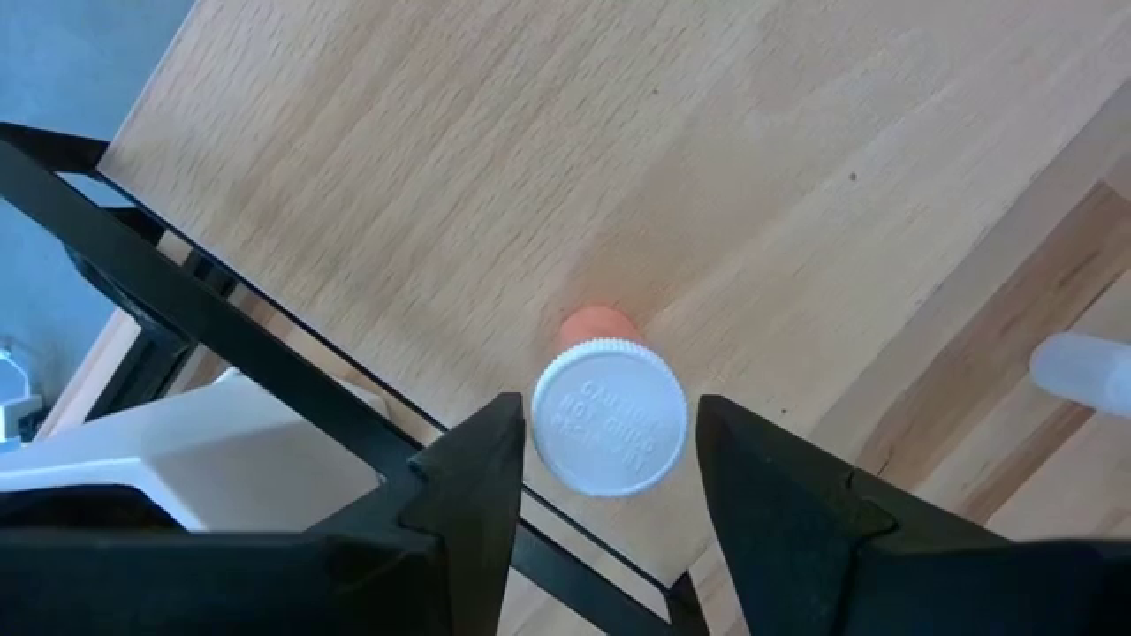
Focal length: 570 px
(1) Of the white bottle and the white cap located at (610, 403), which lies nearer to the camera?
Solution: That's the white cap.
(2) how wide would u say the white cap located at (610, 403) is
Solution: Looks like 2.5 cm.
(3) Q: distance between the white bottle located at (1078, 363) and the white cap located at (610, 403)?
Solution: Estimated: 30.3 cm.
